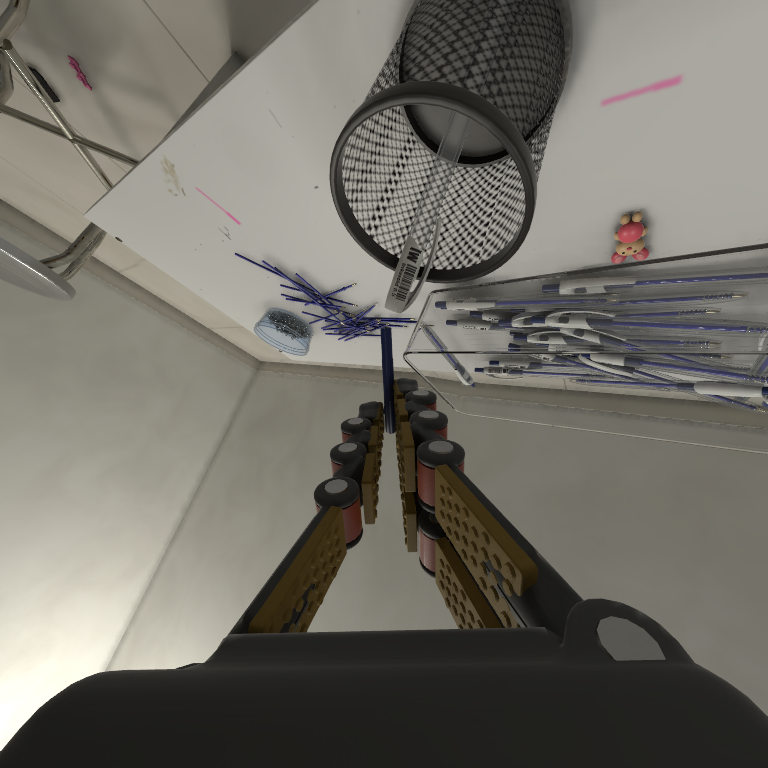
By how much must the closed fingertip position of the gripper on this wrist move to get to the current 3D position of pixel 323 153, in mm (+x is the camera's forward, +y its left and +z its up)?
(60, 46, 189)

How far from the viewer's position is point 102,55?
0.636 metres

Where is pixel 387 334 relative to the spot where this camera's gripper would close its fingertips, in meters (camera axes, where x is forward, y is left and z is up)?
(-0.002, 0.001, 0.050)

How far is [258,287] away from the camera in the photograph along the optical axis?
1.474 feet

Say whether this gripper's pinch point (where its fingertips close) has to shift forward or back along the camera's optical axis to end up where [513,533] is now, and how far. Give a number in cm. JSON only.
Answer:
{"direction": "back", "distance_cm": 10.2}

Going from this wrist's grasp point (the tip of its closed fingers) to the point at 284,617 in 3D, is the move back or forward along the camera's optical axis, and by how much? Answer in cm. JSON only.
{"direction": "back", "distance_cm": 9.9}

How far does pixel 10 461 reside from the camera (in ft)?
4.762

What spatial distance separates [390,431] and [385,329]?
0.058m

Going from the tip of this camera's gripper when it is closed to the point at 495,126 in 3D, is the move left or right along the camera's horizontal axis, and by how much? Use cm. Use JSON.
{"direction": "right", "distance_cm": 3.0}

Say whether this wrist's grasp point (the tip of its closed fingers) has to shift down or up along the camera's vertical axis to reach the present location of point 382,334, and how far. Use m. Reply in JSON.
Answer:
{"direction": "up", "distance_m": 0.050}

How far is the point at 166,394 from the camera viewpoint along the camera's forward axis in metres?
1.933

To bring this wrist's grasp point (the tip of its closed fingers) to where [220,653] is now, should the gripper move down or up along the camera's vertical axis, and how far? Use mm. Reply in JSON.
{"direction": "down", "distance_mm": 16}

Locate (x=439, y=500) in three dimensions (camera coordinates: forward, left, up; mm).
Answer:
(90, -16, -33)

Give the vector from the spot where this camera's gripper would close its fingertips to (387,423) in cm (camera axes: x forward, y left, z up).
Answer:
(1.3, 0.1, 0.1)

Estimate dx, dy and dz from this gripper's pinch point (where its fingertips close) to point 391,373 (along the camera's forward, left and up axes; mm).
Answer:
(5, -1, 30)

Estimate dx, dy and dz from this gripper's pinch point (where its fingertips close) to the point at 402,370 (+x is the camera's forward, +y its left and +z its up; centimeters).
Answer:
(148.2, -9.3, 9.4)

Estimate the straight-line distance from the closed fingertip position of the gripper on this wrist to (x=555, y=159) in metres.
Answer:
0.181

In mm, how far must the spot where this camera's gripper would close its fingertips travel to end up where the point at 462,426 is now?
1253
